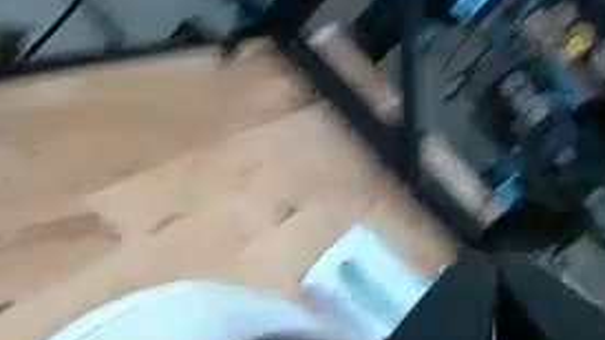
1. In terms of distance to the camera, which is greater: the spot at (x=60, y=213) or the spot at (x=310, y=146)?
The spot at (x=310, y=146)
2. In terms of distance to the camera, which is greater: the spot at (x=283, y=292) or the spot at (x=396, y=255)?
The spot at (x=396, y=255)
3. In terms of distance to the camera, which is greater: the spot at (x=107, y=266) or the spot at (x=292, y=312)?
The spot at (x=292, y=312)
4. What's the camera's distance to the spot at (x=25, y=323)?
About 0.397 meters
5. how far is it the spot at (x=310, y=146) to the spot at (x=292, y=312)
About 0.229 meters
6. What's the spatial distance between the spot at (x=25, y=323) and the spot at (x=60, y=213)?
About 0.085 meters
